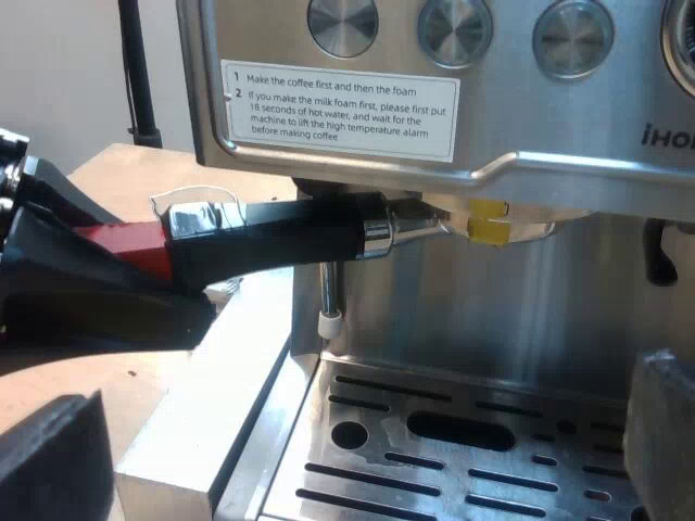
Determine the physical width of the label at pixel x=342, y=109.

~2.4 centimetres

Compute the real length of the label at pixel x=342, y=109.

~6.9 centimetres

Could you figure out which of the brushed-steel espresso machine at pixel x=434, y=65 and the metal holder at pixel x=429, y=225 is farther away?

The metal holder

